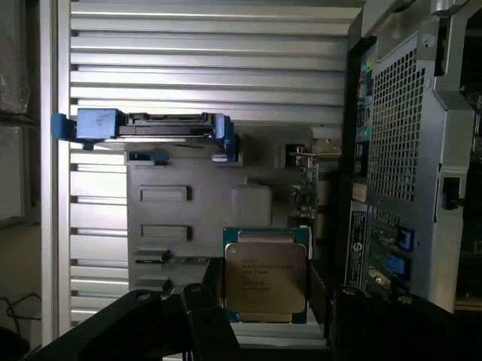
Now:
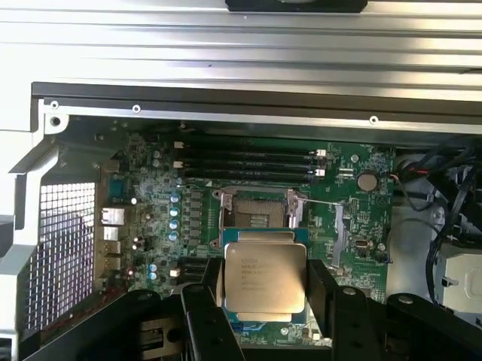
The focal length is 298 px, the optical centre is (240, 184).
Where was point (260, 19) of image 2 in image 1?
out of view
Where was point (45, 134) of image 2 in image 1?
out of view
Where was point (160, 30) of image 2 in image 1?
out of view
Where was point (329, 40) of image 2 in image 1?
out of view
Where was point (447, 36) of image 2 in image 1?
out of view
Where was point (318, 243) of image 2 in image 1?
out of view
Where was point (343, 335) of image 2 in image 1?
on the gripper
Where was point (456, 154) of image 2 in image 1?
out of view
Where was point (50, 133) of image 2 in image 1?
out of view
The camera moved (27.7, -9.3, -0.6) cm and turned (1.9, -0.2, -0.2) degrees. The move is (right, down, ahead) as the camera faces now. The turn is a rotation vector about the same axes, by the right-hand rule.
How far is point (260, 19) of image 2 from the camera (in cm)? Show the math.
Same point in image 1: out of view, so can't triangulate
Depth by eye ≈ 34.1 cm
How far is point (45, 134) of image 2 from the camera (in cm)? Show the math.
Same point in image 1: out of view, so can't triangulate
Depth by eye ≈ 18.1 cm
